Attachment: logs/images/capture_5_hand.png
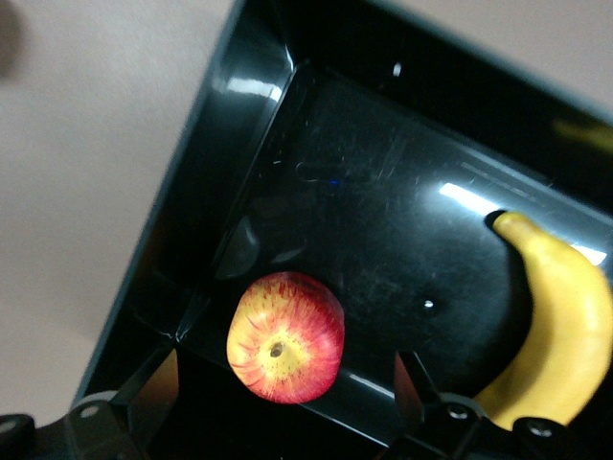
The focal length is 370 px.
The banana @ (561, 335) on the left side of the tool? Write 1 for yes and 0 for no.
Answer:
0
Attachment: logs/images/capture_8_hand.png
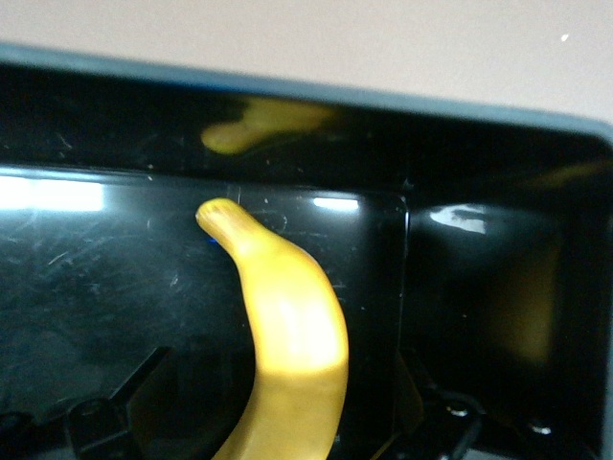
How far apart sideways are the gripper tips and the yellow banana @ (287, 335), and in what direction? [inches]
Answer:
0.1 inches right
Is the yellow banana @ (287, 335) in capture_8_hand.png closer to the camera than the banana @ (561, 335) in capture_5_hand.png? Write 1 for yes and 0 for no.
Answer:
1
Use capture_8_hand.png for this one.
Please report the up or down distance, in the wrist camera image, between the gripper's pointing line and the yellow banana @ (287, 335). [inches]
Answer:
1.1 inches up
